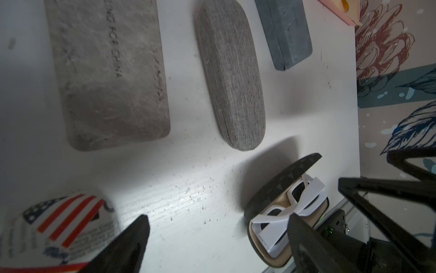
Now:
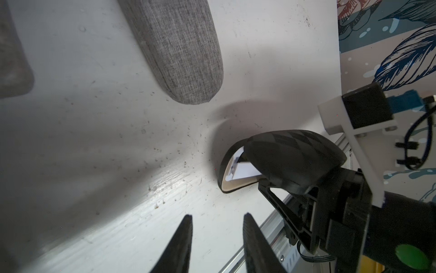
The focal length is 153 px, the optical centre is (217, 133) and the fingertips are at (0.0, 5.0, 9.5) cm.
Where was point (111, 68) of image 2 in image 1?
[196, 121]
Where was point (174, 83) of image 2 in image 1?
[236, 138]
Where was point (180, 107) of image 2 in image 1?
[230, 149]
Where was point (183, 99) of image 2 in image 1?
[239, 148]
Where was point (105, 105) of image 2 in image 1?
[188, 145]
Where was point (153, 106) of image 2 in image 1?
[214, 147]
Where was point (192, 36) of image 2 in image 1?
[251, 109]
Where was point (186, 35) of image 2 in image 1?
[248, 109]
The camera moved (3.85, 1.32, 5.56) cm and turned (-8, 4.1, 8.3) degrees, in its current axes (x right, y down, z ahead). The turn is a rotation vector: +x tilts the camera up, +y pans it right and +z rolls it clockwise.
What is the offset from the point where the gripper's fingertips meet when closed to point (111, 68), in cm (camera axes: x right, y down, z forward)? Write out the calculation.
In image 1: (196, 121)
Lens distortion: small
Without the rotation = (196, 121) rotated by (8, -4.1, -8.3) degrees = (181, 103)
Shift in x = 181 - 111 = 70 px
Pixels from centre = 181 - 217 = -36 px
Depth = (focal length × move right - pixels from centre × move ahead) / shift = (153 × 3.85 - (-36) × 5.56) / 70 = (589.05 - (-200.16)) / 70 = 789.21 / 70 = 11.3 cm
Right of the camera ≈ -7.8 cm
Down from the camera ≈ -4.5 cm
Offset = (right, down, depth) - fingertips = (-7.8, -4.5, 11.3) - (0.0, 5.0, 9.5) = (-7.8, -9.5, 1.8) cm
Between the fingers? no
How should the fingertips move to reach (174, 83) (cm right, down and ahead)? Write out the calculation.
In image 1: (236, 138)
Lens distortion: small
Without the rotation = (236, 138) rotated by (8, -4.1, -8.3) degrees = (224, 115)
Shift in x = 224 - 174 = 50 px
Pixels from centre = 224 - 217 = 7 px
Depth = (focal length × move right - pixels from centre × move ahead) / shift = (153 × 3.85 - 7 × 5.56) / 50 = (589.05 - 38.92) / 50 = 550.13 / 50 = 11.0 cm
Right of the camera ≈ -3.0 cm
Down from the camera ≈ -3.4 cm
Offset = (right, down, depth) - fingertips = (-3.0, -3.4, 11.0) - (0.0, 5.0, 9.5) = (-3.0, -8.4, 1.5) cm
Between the fingers? no
